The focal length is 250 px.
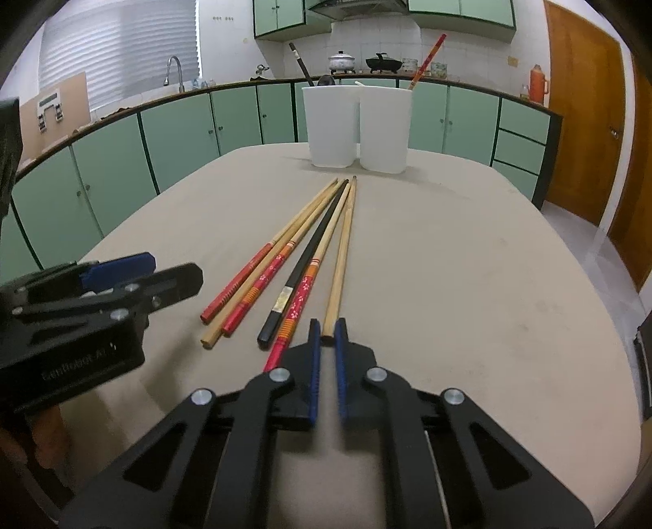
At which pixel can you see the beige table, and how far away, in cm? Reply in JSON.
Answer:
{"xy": [469, 265], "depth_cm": 17.0}

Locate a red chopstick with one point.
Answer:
(429, 57)

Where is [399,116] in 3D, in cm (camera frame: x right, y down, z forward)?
(9.4, -19.4, 27.3)

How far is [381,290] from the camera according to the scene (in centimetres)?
15.4

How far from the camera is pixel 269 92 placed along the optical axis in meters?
1.607

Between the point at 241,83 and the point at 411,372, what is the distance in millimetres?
1946

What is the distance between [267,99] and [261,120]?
0.635ft

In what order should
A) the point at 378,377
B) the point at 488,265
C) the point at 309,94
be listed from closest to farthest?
the point at 378,377 < the point at 488,265 < the point at 309,94

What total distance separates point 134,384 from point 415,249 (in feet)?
0.702

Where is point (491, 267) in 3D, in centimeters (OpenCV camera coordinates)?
(12.9, 0.0, 16.7)

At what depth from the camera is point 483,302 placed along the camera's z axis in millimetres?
140

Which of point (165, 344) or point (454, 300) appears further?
point (454, 300)

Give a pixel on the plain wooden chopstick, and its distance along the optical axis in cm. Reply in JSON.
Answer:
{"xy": [342, 252], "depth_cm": 17.9}

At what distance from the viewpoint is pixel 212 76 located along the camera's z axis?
60.94 inches

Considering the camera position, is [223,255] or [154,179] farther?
[154,179]

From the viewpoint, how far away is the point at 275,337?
5.09 inches

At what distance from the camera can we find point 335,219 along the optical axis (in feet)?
0.722

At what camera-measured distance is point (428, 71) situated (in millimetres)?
1309

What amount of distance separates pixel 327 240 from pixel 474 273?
116mm

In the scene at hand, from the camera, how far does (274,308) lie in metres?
0.139

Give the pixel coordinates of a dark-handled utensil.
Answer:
(303, 66)
